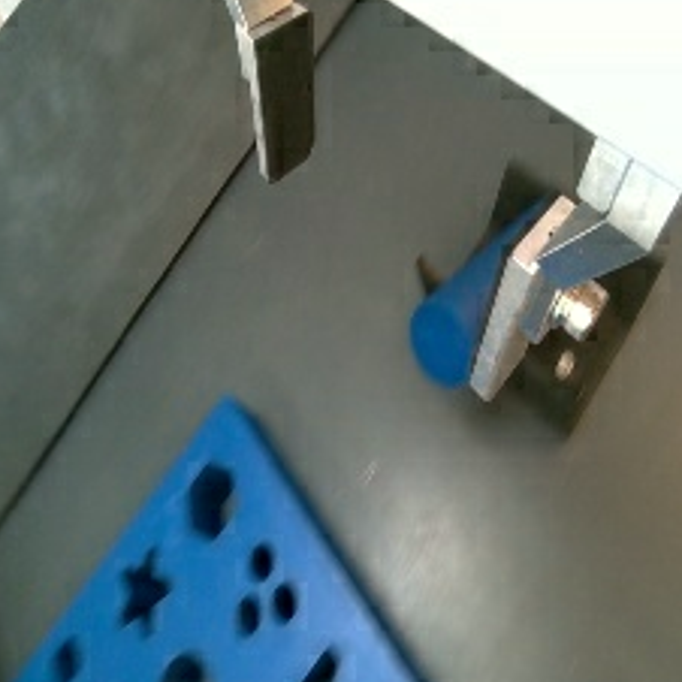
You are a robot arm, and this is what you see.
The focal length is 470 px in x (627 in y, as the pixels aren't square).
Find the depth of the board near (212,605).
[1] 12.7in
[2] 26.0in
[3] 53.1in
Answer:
[1] 12.7in
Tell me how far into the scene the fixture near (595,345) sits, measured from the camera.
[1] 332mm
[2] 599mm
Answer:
[1] 332mm
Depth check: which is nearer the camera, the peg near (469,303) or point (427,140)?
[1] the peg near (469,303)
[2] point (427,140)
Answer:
[1] the peg near (469,303)
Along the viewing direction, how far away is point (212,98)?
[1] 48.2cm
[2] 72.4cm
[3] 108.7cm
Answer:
[1] 48.2cm
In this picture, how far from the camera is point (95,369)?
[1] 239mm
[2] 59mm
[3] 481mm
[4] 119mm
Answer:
[3] 481mm
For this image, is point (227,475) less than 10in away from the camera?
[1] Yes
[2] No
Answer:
[2] No
